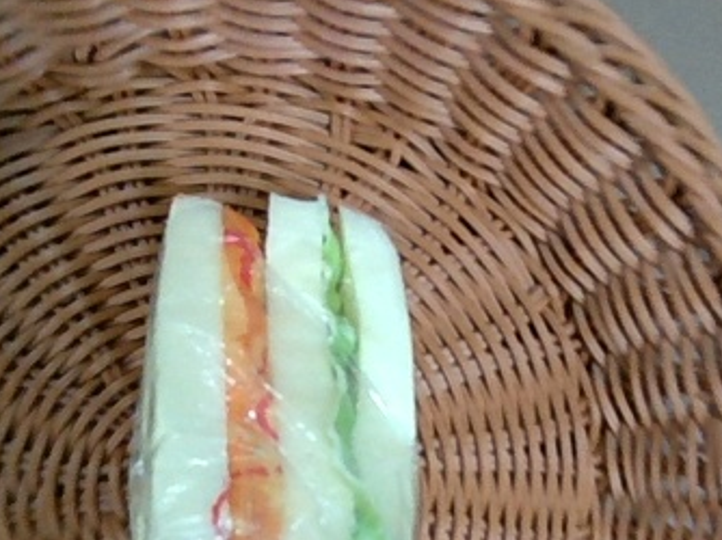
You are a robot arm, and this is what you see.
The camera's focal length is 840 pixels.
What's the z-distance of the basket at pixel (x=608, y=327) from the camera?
22.4 centimeters

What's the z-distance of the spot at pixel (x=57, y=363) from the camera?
21.8 centimeters

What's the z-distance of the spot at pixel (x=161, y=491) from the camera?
11.5 centimeters

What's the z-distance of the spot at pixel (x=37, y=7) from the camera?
20.3 centimeters

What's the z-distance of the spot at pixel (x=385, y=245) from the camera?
14.6 centimeters

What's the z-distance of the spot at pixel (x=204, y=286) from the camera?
13.3 centimeters

